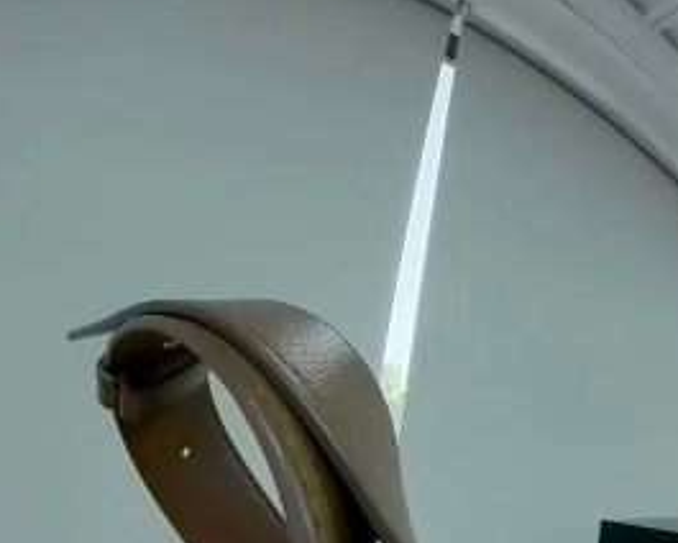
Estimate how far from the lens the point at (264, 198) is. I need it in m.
Roughly 0.850 metres
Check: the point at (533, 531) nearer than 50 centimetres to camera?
No
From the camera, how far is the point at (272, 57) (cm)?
Roughly 98.9 centimetres
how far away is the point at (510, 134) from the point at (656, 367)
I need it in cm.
Roughly 91.6 centimetres
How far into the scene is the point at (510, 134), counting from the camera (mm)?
Roughly 1137 millimetres
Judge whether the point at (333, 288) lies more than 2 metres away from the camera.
No
